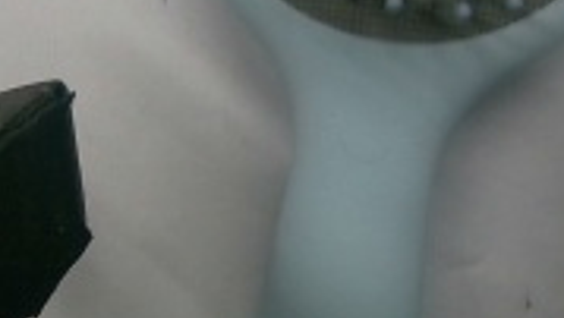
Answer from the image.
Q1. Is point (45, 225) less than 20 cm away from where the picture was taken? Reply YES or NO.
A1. YES

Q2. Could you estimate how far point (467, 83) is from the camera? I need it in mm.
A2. 94 mm

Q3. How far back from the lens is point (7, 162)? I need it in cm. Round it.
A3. 8 cm

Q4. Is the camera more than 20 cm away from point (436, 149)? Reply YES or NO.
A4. NO

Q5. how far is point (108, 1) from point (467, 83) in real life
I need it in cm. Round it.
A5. 6 cm

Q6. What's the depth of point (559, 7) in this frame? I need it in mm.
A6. 91 mm

